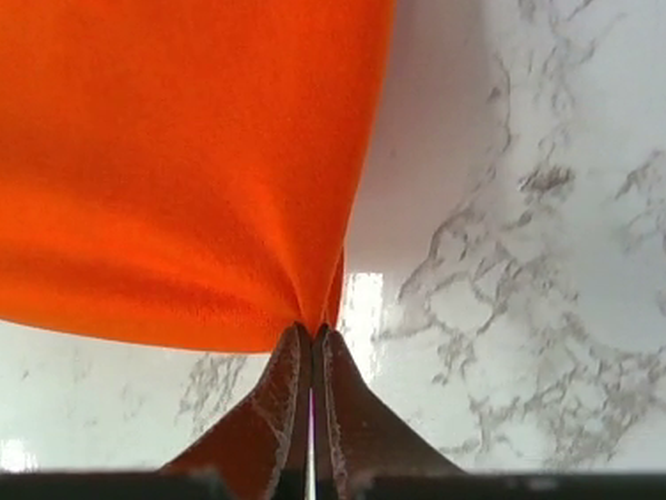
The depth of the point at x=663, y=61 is 6 inches.
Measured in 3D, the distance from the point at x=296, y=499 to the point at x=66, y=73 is 7 inches.
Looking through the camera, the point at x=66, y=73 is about 8 inches away.
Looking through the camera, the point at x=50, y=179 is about 7 inches away.
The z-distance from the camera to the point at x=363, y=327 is 8 inches.
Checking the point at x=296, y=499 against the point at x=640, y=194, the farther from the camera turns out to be the point at x=640, y=194.
